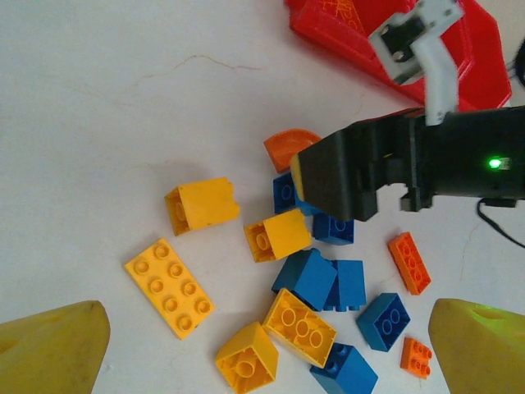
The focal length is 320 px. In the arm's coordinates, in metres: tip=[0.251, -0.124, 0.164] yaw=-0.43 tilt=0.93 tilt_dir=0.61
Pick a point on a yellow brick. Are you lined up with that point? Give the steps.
Yellow brick: pixel (157, 270)
Spot straight below the gripper: (142, 308)
Offset right in the image: about 0.006 m
Offset up in the image: about 0.024 m
Image right, in the arm's axes = (cos(yaw), sin(yaw)) = (cos(-0.43), sin(-0.43)) = (0.909, -0.417)
Image up, in the arm's axes = (-sin(yaw), cos(yaw)) = (0.417, 0.909)
Move = offset right * image right + offset up * image up = 0.006 * (0.909, -0.417) + 0.024 * (0.417, 0.909) = (0.015, 0.019) m
Target = tip + move = (0.251, -0.124) + (0.015, 0.019) = (0.266, -0.105) m
Distance to move = sqrt(0.015^2 + 0.019^2) = 0.024 m
Lined up (within 0.02 m)? 0.024 >= 0.02, so no
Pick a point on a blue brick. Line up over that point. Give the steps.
Blue brick: pixel (307, 274)
Spot straight below the gripper: (142, 308)
Offset right in the image: about 0.116 m
Offset up in the image: about 0.023 m
Image right, in the arm's axes = (cos(yaw), sin(yaw)) = (cos(-0.43), sin(-0.43)) = (0.909, -0.417)
Image up, in the arm's axes = (-sin(yaw), cos(yaw)) = (0.417, 0.909)
Move = offset right * image right + offset up * image up = 0.116 * (0.909, -0.417) + 0.023 * (0.417, 0.909) = (0.115, -0.027) m
Target = tip + move = (0.251, -0.124) + (0.115, -0.027) = (0.366, -0.151) m
Distance to move = sqrt(0.115^2 + (-0.027)^2) = 0.118 m
Lined up already (within 0.02 m)? 0.118 >= 0.02, so no
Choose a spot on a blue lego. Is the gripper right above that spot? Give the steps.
Blue lego: pixel (381, 323)
Spot straight below the gripper: (142, 308)
Offset right in the image: about 0.213 m
Offset up in the image: about -0.018 m
Image right, in the arm's axes = (cos(yaw), sin(yaw)) = (cos(-0.43), sin(-0.43)) = (0.909, -0.417)
Image up, in the arm's axes = (-sin(yaw), cos(yaw)) = (0.417, 0.909)
Move = offset right * image right + offset up * image up = 0.213 * (0.909, -0.417) + (-0.018) * (0.417, 0.909) = (0.186, -0.105) m
Target = tip + move = (0.251, -0.124) + (0.186, -0.105) = (0.437, -0.229) m
Distance to move = sqrt(0.186^2 + (-0.105)^2) = 0.214 m
Lined up (within 0.02 m)? 0.214 >= 0.02, so no
